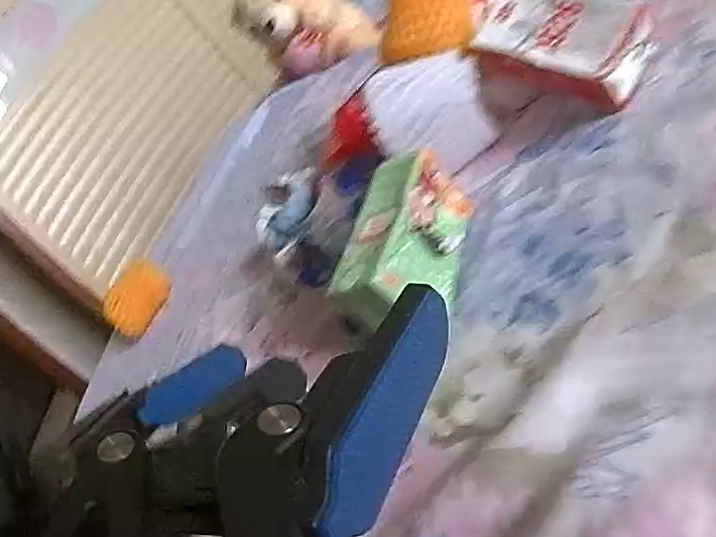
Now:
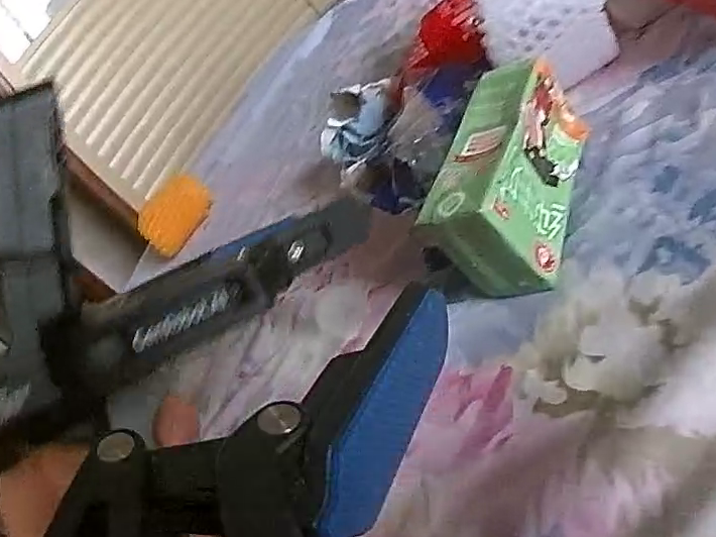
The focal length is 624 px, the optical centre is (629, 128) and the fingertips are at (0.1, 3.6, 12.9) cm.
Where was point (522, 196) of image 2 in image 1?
[410, 268]
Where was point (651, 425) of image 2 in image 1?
[511, 448]
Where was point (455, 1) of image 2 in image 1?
[358, 100]
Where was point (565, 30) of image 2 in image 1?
[444, 122]
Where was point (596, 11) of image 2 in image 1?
[469, 103]
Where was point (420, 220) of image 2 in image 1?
[329, 293]
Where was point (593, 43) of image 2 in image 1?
[473, 130]
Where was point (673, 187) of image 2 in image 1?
[536, 251]
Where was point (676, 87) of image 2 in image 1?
[544, 163]
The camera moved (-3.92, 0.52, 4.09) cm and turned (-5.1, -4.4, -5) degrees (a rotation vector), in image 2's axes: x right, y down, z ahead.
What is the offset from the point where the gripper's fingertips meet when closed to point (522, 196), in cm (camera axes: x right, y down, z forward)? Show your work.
In image 1: (410, 268)
Lens distortion: too large to triangulate
Depth by eye ≈ 21.5 cm
Right of the camera = (x − centre x) × depth / focal length = (522 − 629) × 21.5 / 624 = -3.7 cm
Down from the camera = (y − centre y) × depth / focal length = (196 − 128) × 21.5 / 624 = 2.3 cm
From the fingertips = (right, down, depth) − fingertips = (-3.7, 2.3, 21.5) − (0.1, 3.6, 12.9) = (-3.8, -1.3, 8.6) cm
Is that point where the fingertips would close? no
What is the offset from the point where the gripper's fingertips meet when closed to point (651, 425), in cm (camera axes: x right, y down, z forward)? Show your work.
In image 1: (511, 448)
Lens distortion: too large to triangulate
Depth by eye ≈ 15.9 cm
Right of the camera ≈ 0.6 cm
Down from the camera ≈ 8.2 cm
From the fingertips = (right, down, depth) − fingertips = (0.6, 8.2, 15.9) − (0.1, 3.6, 12.9) = (0.5, 4.6, 3.0) cm
Is that point where the fingertips would close? no
